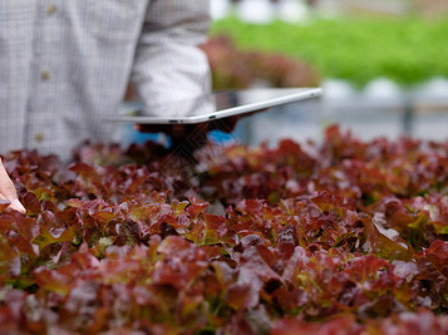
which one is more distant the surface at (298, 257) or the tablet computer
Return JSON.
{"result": "tablet computer"}
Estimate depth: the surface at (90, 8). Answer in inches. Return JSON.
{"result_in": 52.1}
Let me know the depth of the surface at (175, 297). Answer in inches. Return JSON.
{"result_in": 30.2}
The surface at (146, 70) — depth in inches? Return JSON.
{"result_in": 56.6}
